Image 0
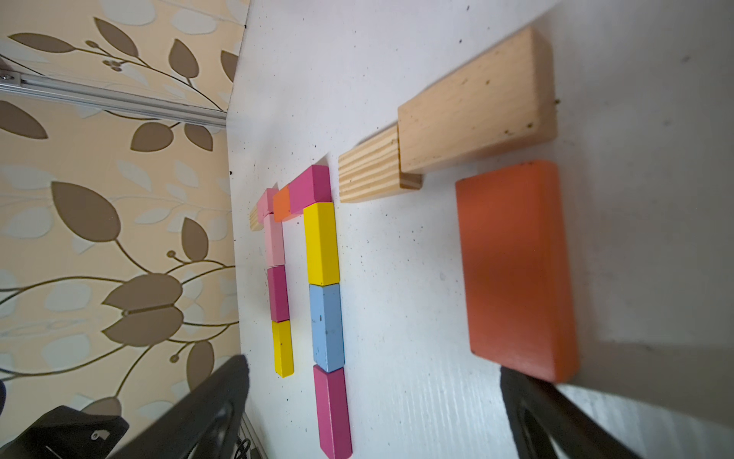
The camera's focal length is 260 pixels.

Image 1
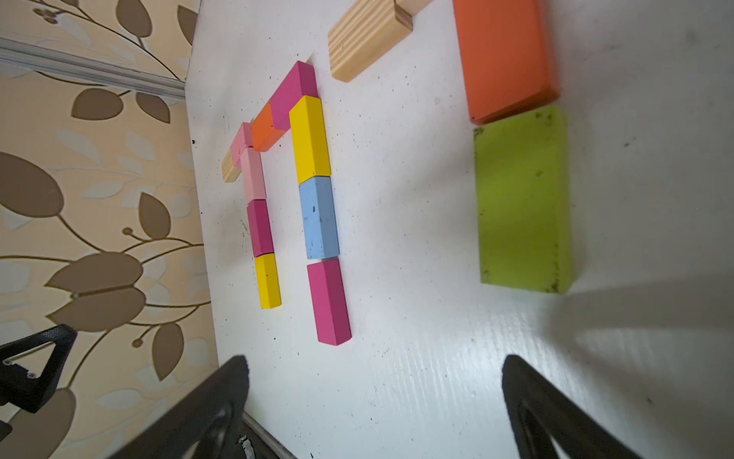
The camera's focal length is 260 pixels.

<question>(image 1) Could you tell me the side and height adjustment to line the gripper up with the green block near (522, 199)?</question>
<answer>right 0.055 m, then up 0.053 m</answer>
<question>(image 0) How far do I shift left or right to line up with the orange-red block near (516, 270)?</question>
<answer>right 0.044 m</answer>
